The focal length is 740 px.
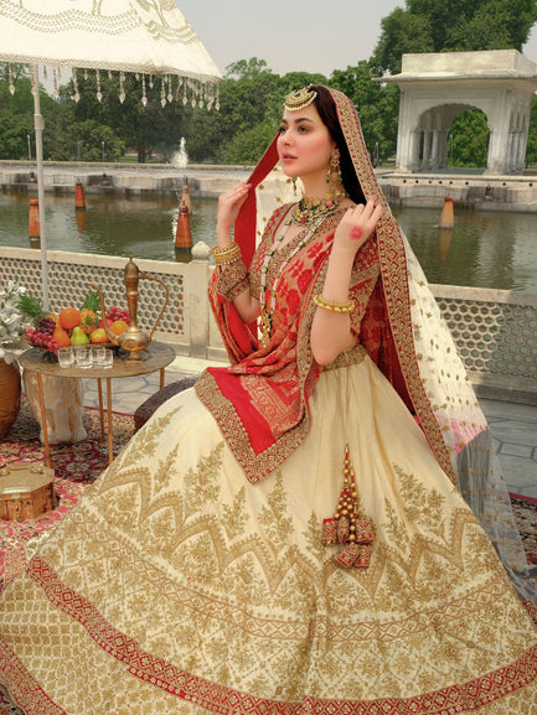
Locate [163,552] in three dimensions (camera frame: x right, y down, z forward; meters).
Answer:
(-0.36, 0.67, 2.48)

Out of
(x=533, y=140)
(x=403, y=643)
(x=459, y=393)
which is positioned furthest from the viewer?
(x=533, y=140)

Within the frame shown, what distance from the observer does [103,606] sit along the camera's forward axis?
99.6 inches

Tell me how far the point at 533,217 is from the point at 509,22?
27.9 m

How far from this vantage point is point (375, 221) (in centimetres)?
228

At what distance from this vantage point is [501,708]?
2274 millimetres

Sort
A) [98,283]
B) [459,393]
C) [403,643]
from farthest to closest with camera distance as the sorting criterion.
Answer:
[98,283], [459,393], [403,643]

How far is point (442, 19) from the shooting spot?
48.3 m

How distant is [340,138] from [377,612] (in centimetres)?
160

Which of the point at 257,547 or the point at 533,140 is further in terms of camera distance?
the point at 533,140

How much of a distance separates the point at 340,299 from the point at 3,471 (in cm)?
256

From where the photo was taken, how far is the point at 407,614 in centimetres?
239

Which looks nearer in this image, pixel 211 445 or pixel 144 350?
pixel 211 445

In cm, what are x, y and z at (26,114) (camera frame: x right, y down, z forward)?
(-1871, -1874, 5792)

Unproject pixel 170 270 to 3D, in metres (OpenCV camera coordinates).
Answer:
(-0.91, -0.80, 6.87)

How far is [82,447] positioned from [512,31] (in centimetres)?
5133

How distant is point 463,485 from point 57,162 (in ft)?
130

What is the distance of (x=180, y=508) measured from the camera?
2499 millimetres

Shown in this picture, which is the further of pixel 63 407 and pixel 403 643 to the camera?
pixel 63 407

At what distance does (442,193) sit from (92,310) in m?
24.8

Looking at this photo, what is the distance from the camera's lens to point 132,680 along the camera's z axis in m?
2.31

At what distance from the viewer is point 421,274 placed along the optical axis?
8.80 feet

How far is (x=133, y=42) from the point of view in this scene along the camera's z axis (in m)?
4.24
